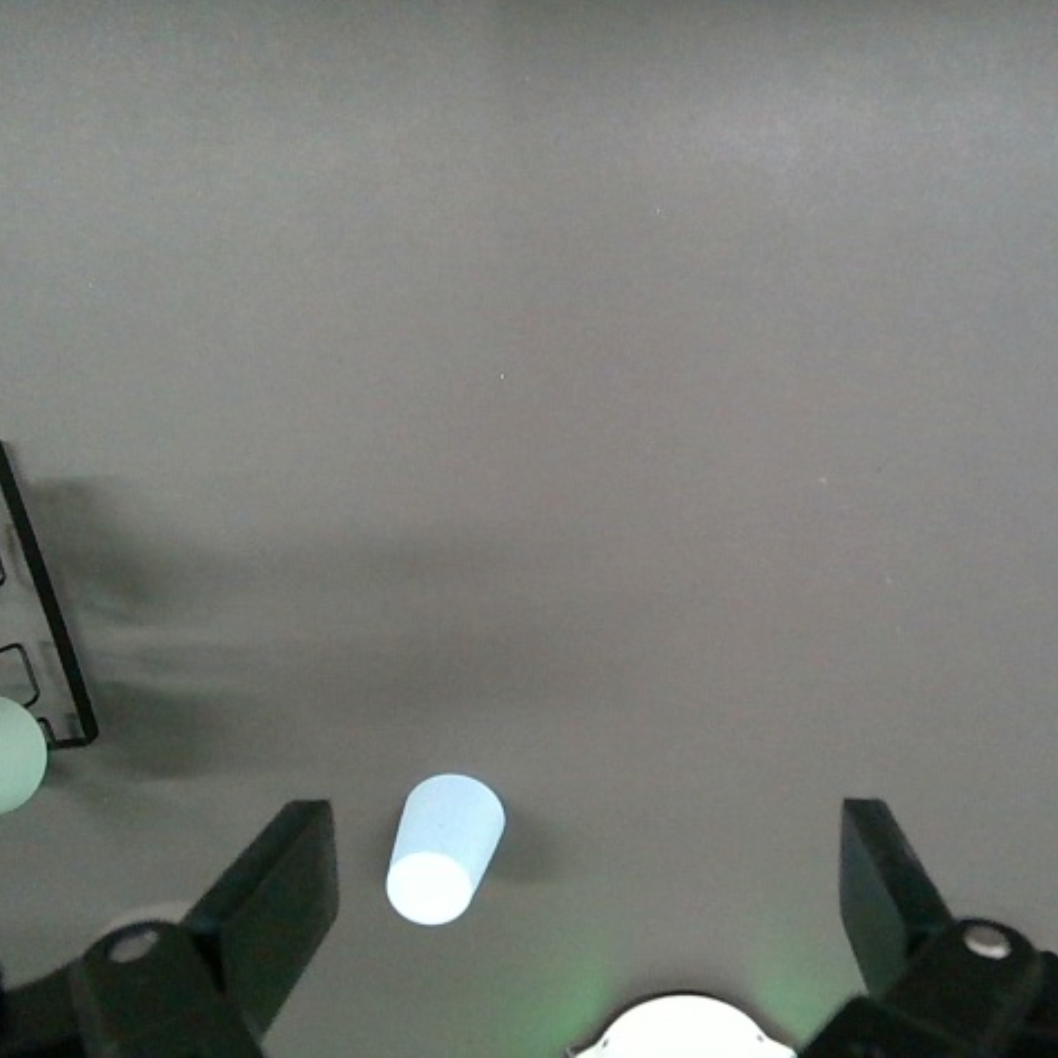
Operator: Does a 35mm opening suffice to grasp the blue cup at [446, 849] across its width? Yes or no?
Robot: no
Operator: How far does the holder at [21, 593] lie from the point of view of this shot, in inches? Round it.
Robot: From the viewpoint of this photo, the holder at [21, 593] is 24in away.
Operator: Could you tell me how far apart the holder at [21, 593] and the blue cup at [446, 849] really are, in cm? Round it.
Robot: Measured in 3D, the distance from the holder at [21, 593] to the blue cup at [446, 849] is 35cm.
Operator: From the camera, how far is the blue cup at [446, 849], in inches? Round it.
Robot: The blue cup at [446, 849] appears at a camera distance of 22in.
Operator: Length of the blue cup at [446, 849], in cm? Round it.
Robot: A ruler laid along the blue cup at [446, 849] would read about 11cm.
